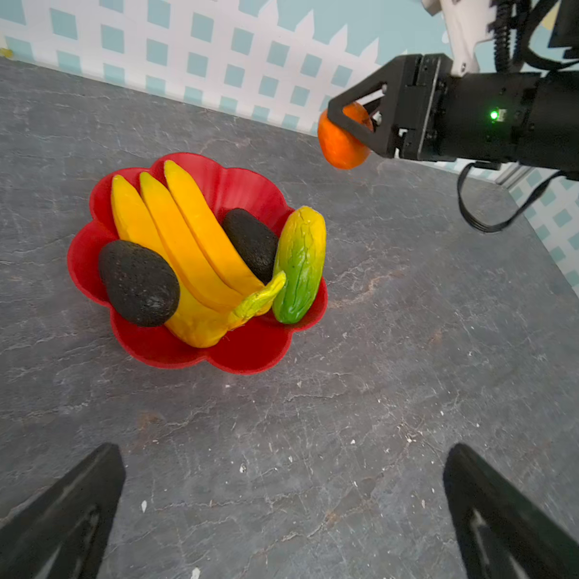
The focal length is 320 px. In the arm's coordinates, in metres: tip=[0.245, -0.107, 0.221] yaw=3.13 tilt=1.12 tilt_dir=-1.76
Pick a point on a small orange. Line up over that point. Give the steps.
Small orange: at (345, 151)
Spot straight below the gripper: (185, 506)
Error right in the picture ≈ 0.091 m
Error up in the picture ≈ 0.265 m
Picture right, in the arm's axes = (cos(yaw), sin(yaw)) = (cos(3.13), sin(3.13)) = (-1.000, 0.012)
Picture up, in the arm's axes = (-sin(yaw), cos(yaw)) = (-0.012, -1.000)
Move = error right × picture right + error up × picture up = 0.091 × (-1.000, 0.012) + 0.265 × (-0.012, -1.000) = (-0.094, -0.264) m
Goal = tip + move = (0.245, -0.107) + (-0.094, -0.264) = (0.151, -0.371) m
Length of the move = √((-0.094)² + (-0.264)²) = 0.280 m
Lined up to begin with (within 0.02 m)? 0.280 ≥ 0.02, so no
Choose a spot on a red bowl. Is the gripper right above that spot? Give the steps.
Red bowl: at (252, 346)
Spot straight below the gripper: (185, 506)
Error right in the picture ≈ 0.039 m
Error up in the picture ≈ 0.116 m
Picture right, in the arm's axes = (cos(yaw), sin(yaw)) = (cos(3.13), sin(3.13)) = (-1.000, 0.012)
Picture up, in the arm's axes = (-sin(yaw), cos(yaw)) = (-0.012, -1.000)
Move = error right × picture right + error up × picture up = 0.039 × (-1.000, 0.012) + 0.116 × (-0.012, -1.000) = (-0.040, -0.116) m
Goal = tip + move = (0.245, -0.107) + (-0.040, -0.116) = (0.205, -0.223) m
Length of the move = √((-0.040)² + (-0.116)²) = 0.123 m
Lined up (within 0.02 m)? 0.123 ≥ 0.02, so no
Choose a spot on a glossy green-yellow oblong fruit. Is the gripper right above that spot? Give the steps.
Glossy green-yellow oblong fruit: at (303, 240)
Spot straight below the gripper: (185, 506)
Error right in the picture ≈ 0.073 m
Error up in the picture ≈ 0.208 m
Picture right, in the arm's axes = (cos(yaw), sin(yaw)) = (cos(3.13), sin(3.13)) = (-1.000, 0.012)
Picture up, in the arm's axes = (-sin(yaw), cos(yaw)) = (-0.012, -1.000)
Move = error right × picture right + error up × picture up = 0.073 × (-1.000, 0.012) + 0.208 × (-0.012, -1.000) = (-0.075, -0.207) m
Goal = tip + move = (0.245, -0.107) + (-0.075, -0.207) = (0.170, -0.314) m
Length of the move = √((-0.075)² + (-0.207)²) = 0.220 m
Lined up (within 0.02 m)? 0.220 ≥ 0.02, so no
